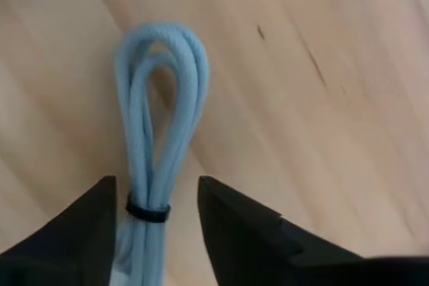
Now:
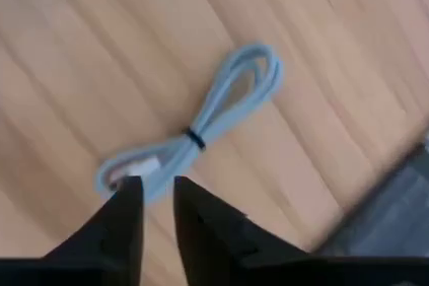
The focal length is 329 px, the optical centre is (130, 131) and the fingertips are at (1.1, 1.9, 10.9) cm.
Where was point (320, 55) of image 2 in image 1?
[304, 155]
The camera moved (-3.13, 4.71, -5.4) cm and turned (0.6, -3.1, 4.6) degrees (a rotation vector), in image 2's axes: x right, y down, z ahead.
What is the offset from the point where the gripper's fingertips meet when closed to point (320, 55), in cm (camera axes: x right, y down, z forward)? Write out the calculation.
Match in image 1: (304, 155)
Lens distortion: small
Without the rotation = (304, 155) rotated by (-0.6, 3.1, -4.6) degrees = (329, 144)
Shift in y = 144 - 55 = 89 px
Pixels from centre = 144 - 131 = 13 px
Depth = (focal length · move down - pixels from centre · move ahead) / shift = (329 · 4.71 - 13 · (-5.4)) / 89 = (1549.59 - (-70.2)) / 89 = 1619.79 / 89 = 18.2 cm
Right of the camera = (x - centre x) · depth / focal length = (320 - 130) · 18.2 / 329 = 10.5 cm
Down from the camera = (y - centre y) · depth / focal length = (55 - 131) · 18.2 / 329 = -4.2 cm
From the fingertips = (right, down, depth) - fingertips = (10.5, -4.2, 18.2) - (1.1, 1.9, 10.9) = (9.4, -6.1, 7.3) cm
Between the fingers? no
